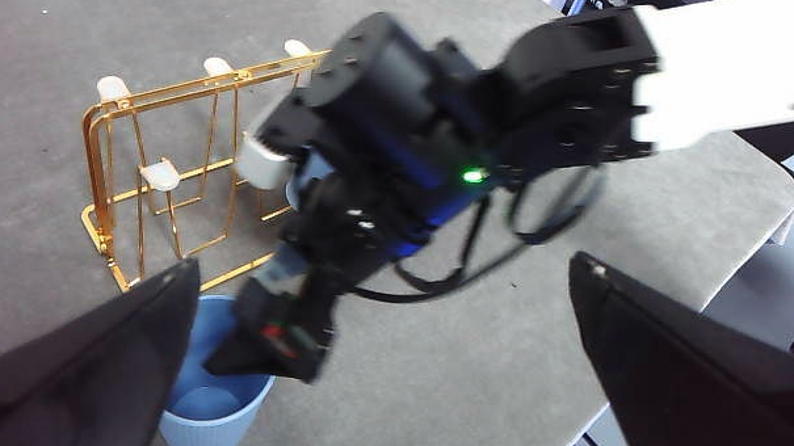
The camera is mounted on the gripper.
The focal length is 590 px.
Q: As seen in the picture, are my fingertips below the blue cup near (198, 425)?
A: no
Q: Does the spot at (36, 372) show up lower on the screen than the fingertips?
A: yes
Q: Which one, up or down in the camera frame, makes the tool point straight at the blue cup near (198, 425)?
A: down
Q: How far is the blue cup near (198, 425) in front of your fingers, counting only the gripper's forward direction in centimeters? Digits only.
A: 16.3
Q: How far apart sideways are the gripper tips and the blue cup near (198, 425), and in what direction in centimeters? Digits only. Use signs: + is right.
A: -11.1
